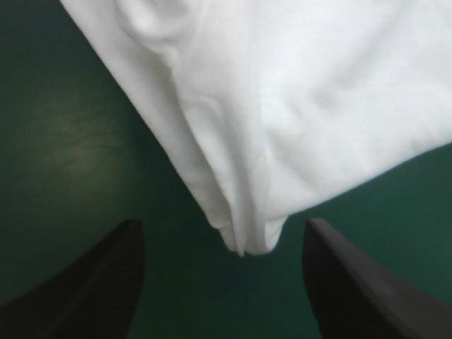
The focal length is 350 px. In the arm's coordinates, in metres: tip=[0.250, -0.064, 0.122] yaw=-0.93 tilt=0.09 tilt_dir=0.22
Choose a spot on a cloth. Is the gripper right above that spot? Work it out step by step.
Cloth: at (278, 104)
Going straight down, the gripper lands at: (224, 214)
Gap right in the image ≈ 0.021 m
Gap up in the image ≈ 0.044 m
Image right, in the arm's axes = (cos(yaw), sin(yaw)) = (cos(-0.93), sin(-0.93)) = (0.598, -0.802)
Image up, in the arm's axes = (-sin(yaw), cos(yaw)) = (0.802, 0.598)
Move = gap right × image right + gap up × image up = 0.021 × (0.598, -0.802) + 0.044 × (0.802, 0.598) = (0.048, 0.009) m
Target = tip + move = (0.250, -0.064) + (0.048, 0.009) = (0.298, -0.055) m
Length of the move = √(0.048² + 0.009²) = 0.049 m
Lined up (within 0.02 m)? 0.049 ≥ 0.02, so no
